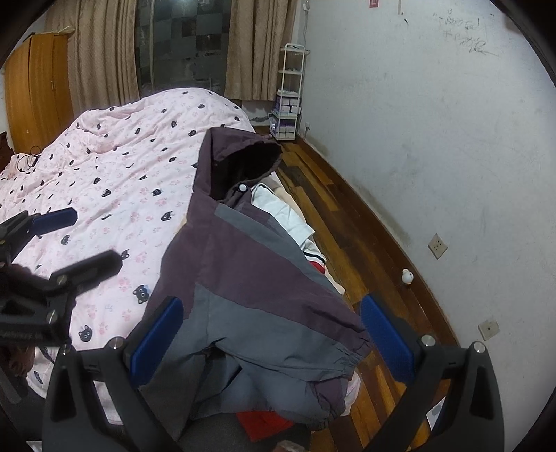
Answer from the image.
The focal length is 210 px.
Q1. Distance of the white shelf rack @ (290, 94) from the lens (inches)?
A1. 66.8

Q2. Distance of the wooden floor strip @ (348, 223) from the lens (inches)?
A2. 48.6

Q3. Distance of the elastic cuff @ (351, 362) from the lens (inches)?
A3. 9.6

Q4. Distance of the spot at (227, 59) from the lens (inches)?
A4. 59.5

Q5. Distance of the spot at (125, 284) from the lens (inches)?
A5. 12.5

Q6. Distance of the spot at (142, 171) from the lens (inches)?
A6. 23.5

